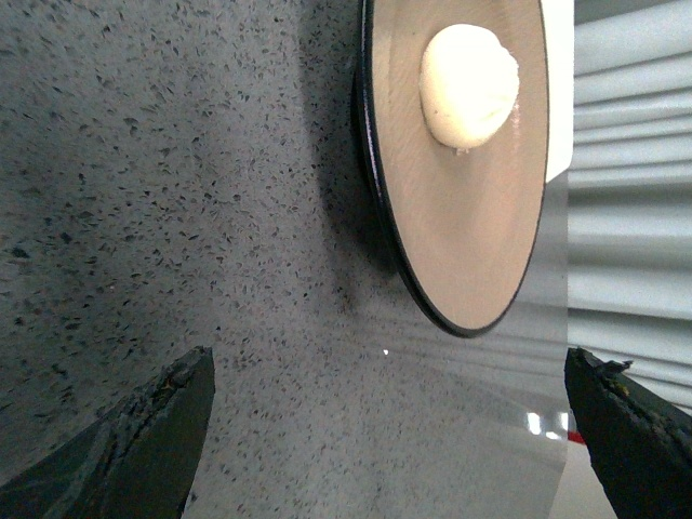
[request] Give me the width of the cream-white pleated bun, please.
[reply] About 46mm.
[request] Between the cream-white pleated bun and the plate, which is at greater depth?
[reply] The plate.
